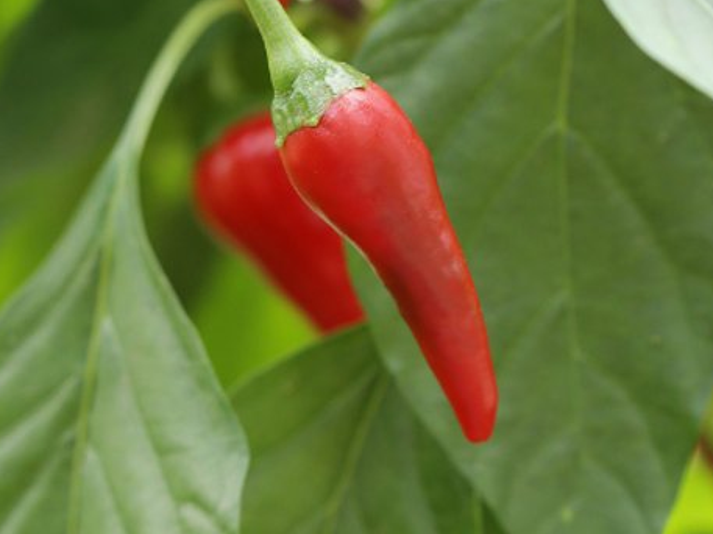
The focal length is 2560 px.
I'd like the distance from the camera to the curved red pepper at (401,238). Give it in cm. Around 34.1cm.
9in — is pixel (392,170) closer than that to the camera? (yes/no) No.
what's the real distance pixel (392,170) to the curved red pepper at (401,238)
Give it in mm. Around 10mm.
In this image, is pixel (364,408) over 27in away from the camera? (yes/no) No.
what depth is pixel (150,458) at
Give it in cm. Around 39.0cm.
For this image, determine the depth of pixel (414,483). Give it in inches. Around 17.2in.
